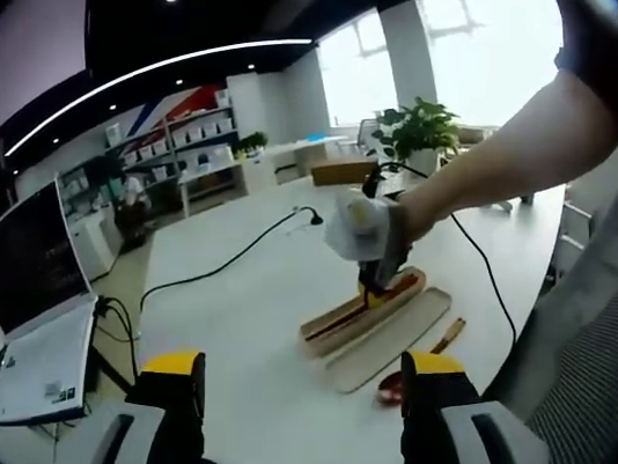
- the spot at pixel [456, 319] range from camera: 314 mm
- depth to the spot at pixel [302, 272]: 516 mm
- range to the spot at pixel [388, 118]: 1011 mm
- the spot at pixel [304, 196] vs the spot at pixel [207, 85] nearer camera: the spot at pixel [304, 196]
